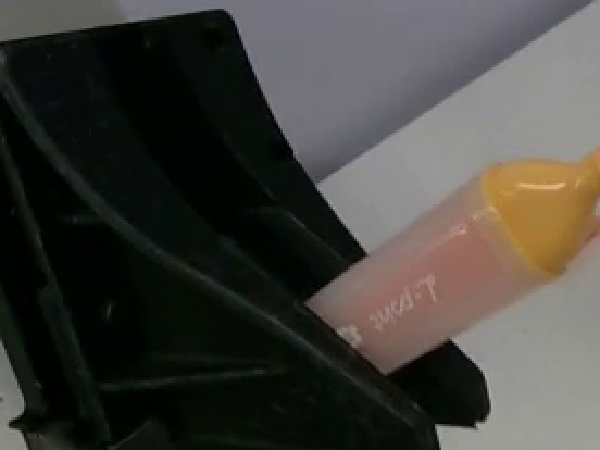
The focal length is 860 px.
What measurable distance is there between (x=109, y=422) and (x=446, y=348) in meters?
0.080

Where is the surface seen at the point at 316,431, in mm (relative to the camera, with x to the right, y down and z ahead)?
(4, 45, 187)

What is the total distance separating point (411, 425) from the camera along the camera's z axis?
0.172m

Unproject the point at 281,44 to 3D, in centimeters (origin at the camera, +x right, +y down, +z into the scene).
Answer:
(-1.1, -13.7, 69.0)

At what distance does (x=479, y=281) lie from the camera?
0.155 meters

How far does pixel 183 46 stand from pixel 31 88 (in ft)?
0.138

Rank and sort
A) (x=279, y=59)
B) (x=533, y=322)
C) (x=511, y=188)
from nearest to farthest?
1. (x=511, y=188)
2. (x=533, y=322)
3. (x=279, y=59)

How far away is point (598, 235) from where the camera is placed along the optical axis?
51.5cm

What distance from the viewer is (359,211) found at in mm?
672

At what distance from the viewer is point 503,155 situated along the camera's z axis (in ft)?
2.023

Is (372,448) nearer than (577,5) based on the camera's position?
Yes

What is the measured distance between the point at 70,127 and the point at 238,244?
0.042 m

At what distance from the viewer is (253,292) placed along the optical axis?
18.3 centimetres

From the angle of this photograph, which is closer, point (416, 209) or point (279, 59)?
point (416, 209)

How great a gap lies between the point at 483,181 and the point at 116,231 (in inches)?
3.36

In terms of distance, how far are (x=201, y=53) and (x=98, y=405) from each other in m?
0.087

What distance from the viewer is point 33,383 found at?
0.207 meters

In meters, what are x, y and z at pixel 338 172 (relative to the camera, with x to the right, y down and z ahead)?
(0.033, -0.042, 0.724)

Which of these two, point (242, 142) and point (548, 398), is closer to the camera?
point (242, 142)

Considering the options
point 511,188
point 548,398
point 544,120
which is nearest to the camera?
point 511,188

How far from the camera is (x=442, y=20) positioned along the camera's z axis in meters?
0.693

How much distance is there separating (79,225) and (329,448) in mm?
73

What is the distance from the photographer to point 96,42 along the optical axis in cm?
20.7
